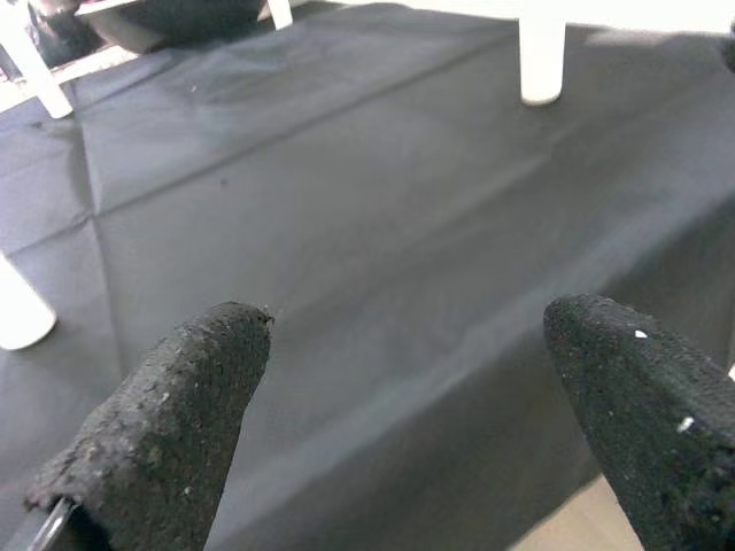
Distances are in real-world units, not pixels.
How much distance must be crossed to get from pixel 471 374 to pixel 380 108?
0.317 meters

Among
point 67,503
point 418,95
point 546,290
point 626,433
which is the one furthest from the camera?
point 418,95

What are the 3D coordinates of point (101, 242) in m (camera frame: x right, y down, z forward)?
(-0.210, -0.025, 0.362)

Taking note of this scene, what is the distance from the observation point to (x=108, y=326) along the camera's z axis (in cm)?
28.3

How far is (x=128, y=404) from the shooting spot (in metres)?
0.062

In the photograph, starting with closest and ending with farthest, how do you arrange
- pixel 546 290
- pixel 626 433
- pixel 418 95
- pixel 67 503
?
1. pixel 67 503
2. pixel 626 433
3. pixel 546 290
4. pixel 418 95

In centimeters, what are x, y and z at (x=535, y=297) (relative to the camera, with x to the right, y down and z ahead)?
(7.8, 1.1, 22.3)

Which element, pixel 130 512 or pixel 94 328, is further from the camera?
pixel 94 328

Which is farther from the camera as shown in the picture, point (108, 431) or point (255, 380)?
point (255, 380)

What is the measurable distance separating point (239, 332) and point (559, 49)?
0.370 m

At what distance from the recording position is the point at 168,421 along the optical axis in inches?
2.38

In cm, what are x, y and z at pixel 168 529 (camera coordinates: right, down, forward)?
(-2.6, 3.3, 6.0)

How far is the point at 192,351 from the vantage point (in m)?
0.072

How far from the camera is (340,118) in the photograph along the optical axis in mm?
446

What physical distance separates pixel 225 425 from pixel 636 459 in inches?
2.54

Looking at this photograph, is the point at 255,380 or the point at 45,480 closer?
the point at 45,480

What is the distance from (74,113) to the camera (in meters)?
0.674

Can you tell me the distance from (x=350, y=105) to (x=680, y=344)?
43.6cm

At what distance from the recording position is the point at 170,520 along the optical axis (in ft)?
0.199

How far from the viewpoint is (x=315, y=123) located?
452 millimetres

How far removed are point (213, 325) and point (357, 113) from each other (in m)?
0.399

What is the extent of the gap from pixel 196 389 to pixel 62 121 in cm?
75.5

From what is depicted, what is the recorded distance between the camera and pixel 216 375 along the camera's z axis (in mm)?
75
